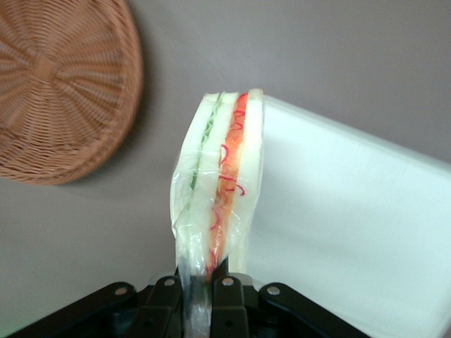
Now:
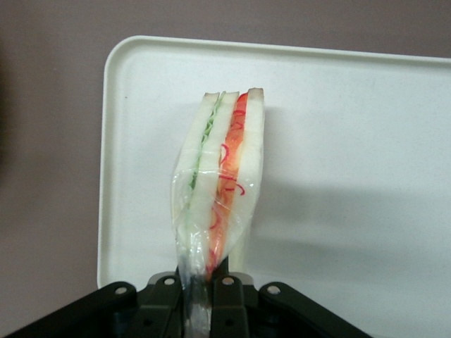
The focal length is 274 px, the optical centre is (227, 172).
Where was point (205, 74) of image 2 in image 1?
[302, 133]
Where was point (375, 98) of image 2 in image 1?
[403, 179]
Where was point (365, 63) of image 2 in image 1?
[404, 156]
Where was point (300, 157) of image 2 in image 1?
[346, 202]
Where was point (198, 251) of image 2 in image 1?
moved
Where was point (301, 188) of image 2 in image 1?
[341, 221]
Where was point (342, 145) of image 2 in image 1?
[374, 202]
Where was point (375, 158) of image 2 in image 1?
[392, 215]
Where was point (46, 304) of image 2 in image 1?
[138, 254]
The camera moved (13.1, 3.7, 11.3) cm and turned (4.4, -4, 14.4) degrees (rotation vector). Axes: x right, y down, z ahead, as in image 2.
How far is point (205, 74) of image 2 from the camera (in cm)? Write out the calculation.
In image 1: (302, 133)
Lens distortion: small
Corrected for the turn = (302, 133) rotated by (-4.4, 4, -14.4) degrees = (312, 134)
Parallax in x = 312 - 205 = 107 px
Pixels from centre = 312 - 227 = 85 px
Depth = (focal length * move right - pixels from centre * move ahead) / parallax = (274 * 13.1 - 85 * 11.3) / 107 = (3589.4 - 960.5) / 107 = 2628.9 / 107 = 24.6 cm
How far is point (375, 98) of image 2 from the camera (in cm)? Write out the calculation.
In image 1: (403, 179)
Lens distortion: small
Corrected for the turn = (403, 179) rotated by (-4.4, 4, -14.4) degrees = (430, 152)
Parallax in x = 430 - 375 = 55 px
Pixels from centre = 430 - 227 = 203 px
Depth = (focal length * move right - pixels from centre * move ahead) / parallax = (274 * 13.1 - 203 * 11.3) / 55 = (3589.4 - 2293.9) / 55 = 1295.5 / 55 = 23.6 cm
